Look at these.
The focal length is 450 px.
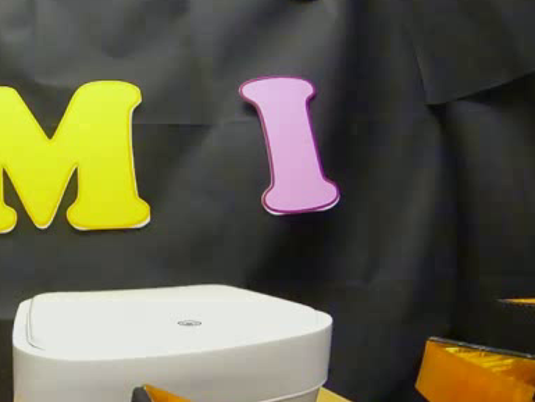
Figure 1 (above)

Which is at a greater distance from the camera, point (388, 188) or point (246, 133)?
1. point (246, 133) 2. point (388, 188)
2
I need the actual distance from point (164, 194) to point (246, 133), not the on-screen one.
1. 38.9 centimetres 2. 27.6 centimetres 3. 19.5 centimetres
3
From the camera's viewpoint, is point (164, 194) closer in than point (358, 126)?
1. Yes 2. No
1
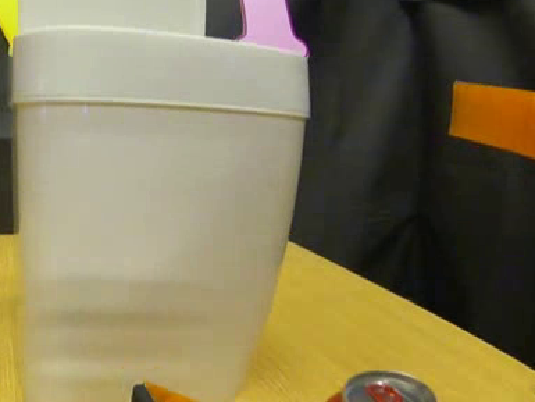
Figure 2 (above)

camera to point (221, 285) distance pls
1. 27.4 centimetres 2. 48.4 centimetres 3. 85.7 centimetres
1
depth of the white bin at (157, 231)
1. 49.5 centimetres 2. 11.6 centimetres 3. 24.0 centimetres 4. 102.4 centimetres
3
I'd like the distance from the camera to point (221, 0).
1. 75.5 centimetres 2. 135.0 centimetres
1
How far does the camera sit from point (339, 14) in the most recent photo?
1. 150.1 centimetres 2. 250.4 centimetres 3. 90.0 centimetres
3
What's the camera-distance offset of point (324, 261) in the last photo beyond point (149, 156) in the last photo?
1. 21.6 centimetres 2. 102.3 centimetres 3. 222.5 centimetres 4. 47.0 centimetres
4
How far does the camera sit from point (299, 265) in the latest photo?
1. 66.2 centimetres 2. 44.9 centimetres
1
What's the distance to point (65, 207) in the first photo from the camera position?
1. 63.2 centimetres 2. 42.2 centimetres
1
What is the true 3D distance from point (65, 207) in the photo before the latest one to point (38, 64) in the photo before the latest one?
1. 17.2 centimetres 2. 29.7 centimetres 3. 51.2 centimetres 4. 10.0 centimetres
2
